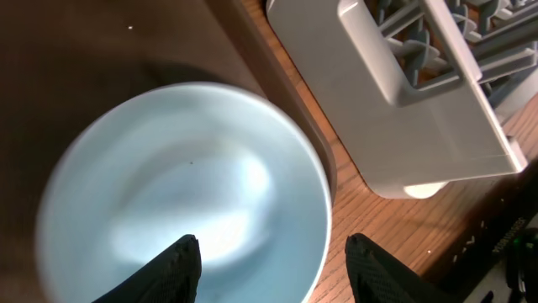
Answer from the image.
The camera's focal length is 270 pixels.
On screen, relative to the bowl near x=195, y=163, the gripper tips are lower.
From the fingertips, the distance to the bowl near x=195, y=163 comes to 86 mm.
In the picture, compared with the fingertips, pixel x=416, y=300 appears lower.
